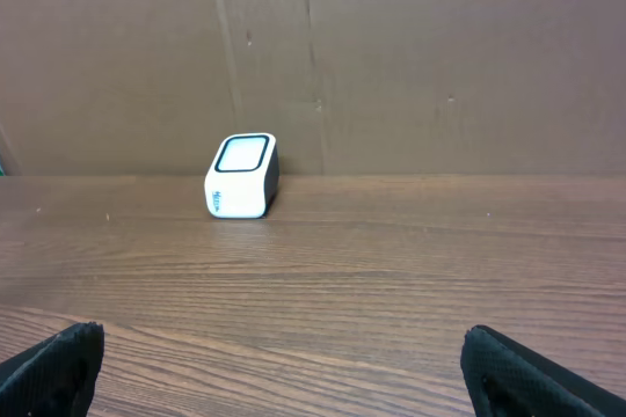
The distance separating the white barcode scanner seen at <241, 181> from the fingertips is 43.3 centimeters.
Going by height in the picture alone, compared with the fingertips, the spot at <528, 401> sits lower.
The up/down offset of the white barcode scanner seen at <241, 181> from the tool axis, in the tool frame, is 11.2 centimeters down.
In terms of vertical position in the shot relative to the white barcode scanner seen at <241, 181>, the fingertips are further down.
